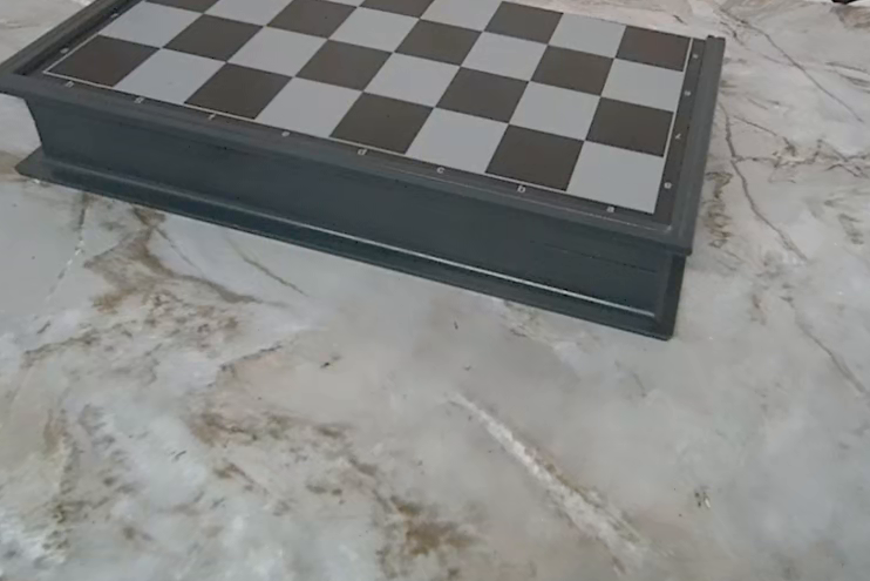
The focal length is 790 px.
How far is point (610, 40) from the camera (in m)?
0.323
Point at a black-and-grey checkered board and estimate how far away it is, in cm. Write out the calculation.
Location: (535, 96)
Edge pixels: (116, 15), (679, 128)
Size in pixels = √((679 - 116)² + (128 - 15)²) = 574 px
Physical size ≈ 22.2 cm
Depth = focal length · physical size / size in pixels = 790 · 22.2 / 574 = 30.6 cm
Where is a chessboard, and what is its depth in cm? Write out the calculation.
Location: (457, 136)
Edge pixels: (17, 57), (700, 188)
Size in pixels = √((700 - 17)² + (188 - 57)²) = 695 px
Physical size ≈ 24.2 cm
Depth = focal length · physical size / size in pixels = 790 · 24.2 / 695 = 27.5 cm
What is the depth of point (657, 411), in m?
0.236
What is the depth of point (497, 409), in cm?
23.2
